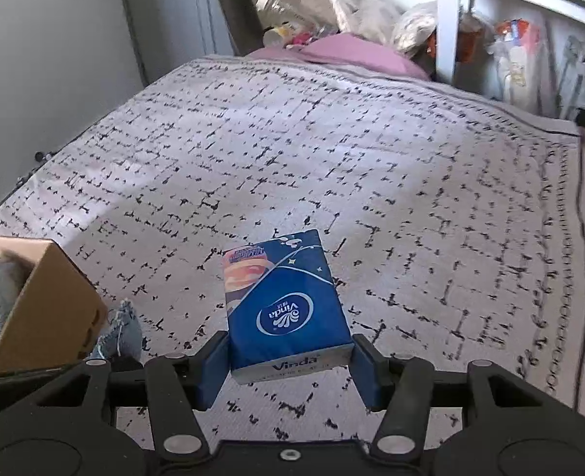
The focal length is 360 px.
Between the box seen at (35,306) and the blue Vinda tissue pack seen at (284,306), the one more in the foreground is the blue Vinda tissue pack.
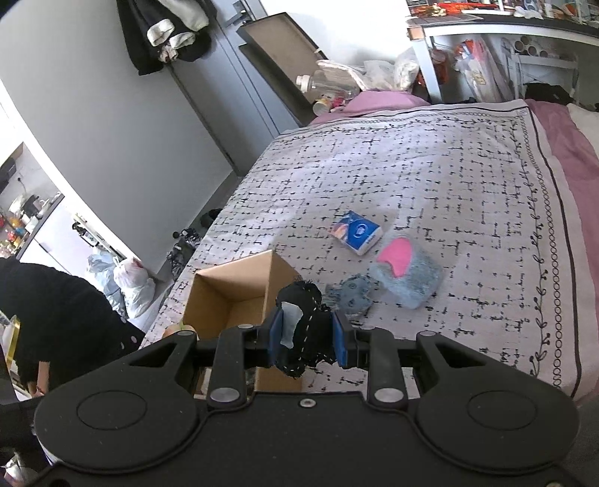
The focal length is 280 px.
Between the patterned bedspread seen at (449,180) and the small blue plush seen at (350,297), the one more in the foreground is the small blue plush.
